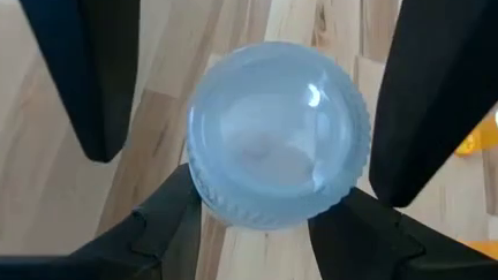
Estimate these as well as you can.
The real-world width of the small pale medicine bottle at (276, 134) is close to 0.037 m.
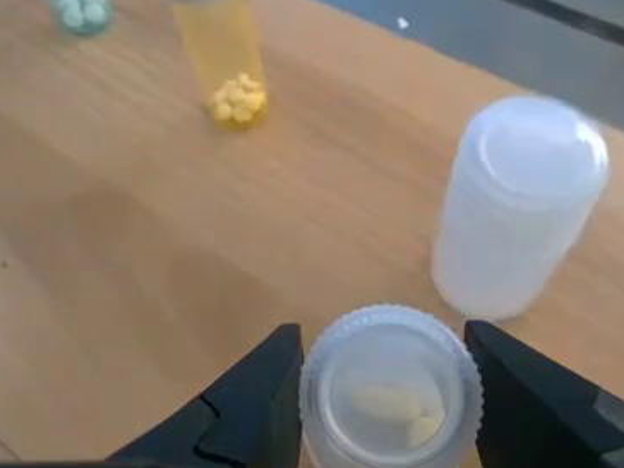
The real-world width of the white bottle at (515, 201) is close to 0.035 m.
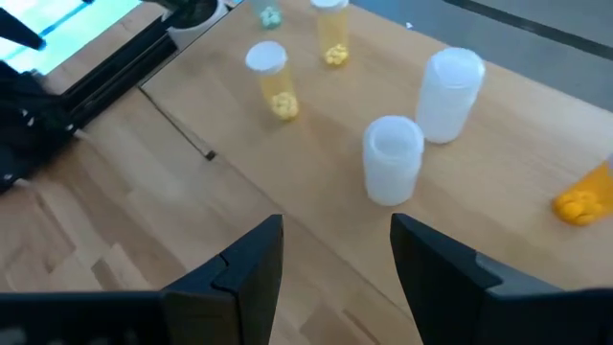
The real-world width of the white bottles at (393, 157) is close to 0.032 m.
